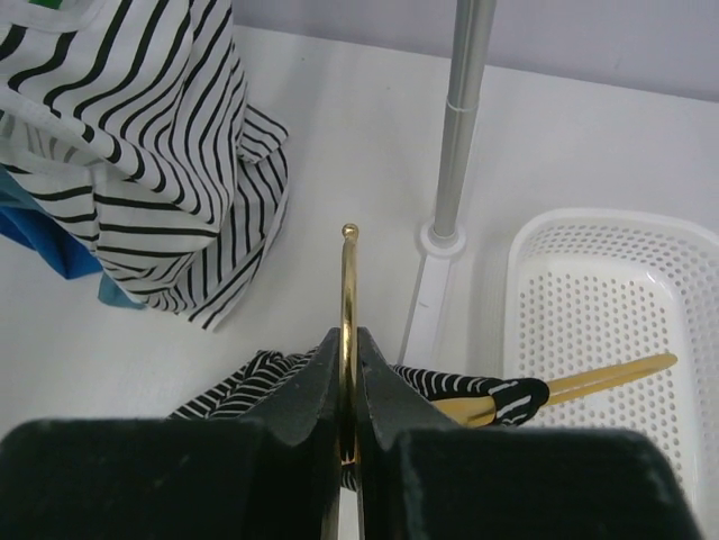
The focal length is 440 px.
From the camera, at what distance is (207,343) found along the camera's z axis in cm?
52.1

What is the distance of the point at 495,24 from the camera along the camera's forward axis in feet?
1.955

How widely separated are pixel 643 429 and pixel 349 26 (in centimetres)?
65.3

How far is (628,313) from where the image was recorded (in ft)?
1.672

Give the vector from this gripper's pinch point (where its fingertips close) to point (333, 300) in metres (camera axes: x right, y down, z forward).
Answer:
(-0.028, 0.013, 0.385)

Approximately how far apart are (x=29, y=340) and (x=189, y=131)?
35.5cm

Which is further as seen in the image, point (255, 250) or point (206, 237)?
point (255, 250)

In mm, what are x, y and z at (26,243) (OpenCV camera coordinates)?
(-413, -37, 540)

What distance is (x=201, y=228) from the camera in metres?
0.345

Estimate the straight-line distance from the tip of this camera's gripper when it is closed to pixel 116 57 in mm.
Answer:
234

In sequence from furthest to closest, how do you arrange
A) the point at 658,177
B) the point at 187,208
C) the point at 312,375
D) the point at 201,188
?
the point at 658,177 > the point at 201,188 > the point at 187,208 > the point at 312,375

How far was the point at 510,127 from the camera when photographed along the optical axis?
1.997 feet

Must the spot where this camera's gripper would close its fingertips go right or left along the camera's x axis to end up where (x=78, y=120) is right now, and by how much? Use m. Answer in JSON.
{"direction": "left", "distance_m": 0.146}

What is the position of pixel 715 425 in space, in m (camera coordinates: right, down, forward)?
(0.361, 0.154, 0.442)

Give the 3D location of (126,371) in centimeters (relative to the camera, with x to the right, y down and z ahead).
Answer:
(-27.3, 11.5, 51.2)

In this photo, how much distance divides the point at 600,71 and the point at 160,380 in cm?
71.6

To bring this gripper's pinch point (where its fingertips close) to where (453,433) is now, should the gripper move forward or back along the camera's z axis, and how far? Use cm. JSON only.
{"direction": "back", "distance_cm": 11.5}

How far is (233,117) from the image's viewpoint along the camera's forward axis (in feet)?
1.659

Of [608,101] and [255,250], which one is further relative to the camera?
[608,101]

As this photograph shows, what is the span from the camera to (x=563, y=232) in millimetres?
487

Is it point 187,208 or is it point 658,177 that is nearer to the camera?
point 187,208

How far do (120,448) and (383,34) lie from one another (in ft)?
2.379

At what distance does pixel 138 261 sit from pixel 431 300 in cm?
31.2

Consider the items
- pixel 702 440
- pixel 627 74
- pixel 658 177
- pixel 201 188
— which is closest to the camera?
pixel 201 188

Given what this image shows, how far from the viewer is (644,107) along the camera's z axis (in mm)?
613

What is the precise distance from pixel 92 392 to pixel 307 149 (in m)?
0.404

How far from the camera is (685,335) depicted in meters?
0.492
